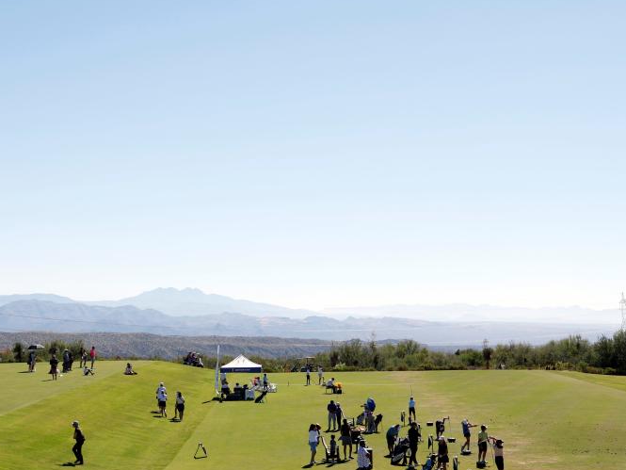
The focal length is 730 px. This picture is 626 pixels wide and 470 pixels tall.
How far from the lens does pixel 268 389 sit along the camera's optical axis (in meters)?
58.2

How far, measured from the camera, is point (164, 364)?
237ft

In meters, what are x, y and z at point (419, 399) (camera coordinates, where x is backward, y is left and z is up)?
(-53.80, -7.86, -12.22)

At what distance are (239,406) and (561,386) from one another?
82.1ft

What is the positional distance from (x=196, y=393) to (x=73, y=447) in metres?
27.7

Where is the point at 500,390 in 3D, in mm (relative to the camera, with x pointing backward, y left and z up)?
(-57538, -14778, -12297)

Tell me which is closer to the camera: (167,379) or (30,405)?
(30,405)

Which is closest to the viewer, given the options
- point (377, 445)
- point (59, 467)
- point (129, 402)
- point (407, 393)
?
point (59, 467)

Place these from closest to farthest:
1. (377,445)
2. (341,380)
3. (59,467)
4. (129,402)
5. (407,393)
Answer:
(59,467) < (377,445) < (129,402) < (407,393) < (341,380)

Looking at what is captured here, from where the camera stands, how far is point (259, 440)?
38770 mm

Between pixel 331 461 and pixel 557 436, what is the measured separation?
12.9 m

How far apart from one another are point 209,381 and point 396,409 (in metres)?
24.4

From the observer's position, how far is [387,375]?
2962 inches

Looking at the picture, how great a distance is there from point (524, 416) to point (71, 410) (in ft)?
87.9

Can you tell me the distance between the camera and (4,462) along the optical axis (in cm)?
2892

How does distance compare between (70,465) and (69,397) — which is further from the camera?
(69,397)

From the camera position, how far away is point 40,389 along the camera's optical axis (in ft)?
148

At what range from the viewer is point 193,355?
77.9 m

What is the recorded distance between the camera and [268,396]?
57293 millimetres

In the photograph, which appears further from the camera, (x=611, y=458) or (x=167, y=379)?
(x=167, y=379)

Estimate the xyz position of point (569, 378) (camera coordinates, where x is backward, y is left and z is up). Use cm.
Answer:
(-6594, -2319, -1296)

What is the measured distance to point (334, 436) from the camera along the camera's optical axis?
37876mm

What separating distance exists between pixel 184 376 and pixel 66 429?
30.7 metres
